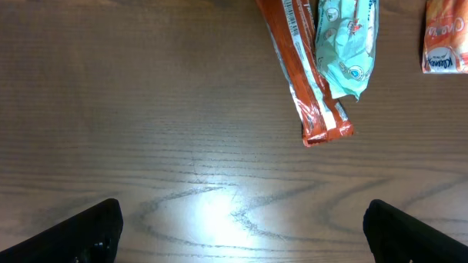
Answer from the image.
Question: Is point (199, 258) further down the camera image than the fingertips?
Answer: Yes.

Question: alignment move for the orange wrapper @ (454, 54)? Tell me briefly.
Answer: You'd go 20.1 cm to the right and 3.0 cm up.

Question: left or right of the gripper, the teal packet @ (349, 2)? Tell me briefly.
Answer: For the teal packet @ (349, 2), it's right.

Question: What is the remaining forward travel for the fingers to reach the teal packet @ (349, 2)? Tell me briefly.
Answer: Close to 15.8 cm.

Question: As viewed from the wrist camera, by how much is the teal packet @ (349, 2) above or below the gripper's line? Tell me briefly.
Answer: About 7.3 cm up.

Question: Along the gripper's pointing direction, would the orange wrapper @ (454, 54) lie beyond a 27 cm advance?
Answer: no

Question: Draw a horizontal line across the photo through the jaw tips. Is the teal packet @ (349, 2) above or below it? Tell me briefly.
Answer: In the photo, the teal packet @ (349, 2) is above the jaw tips.

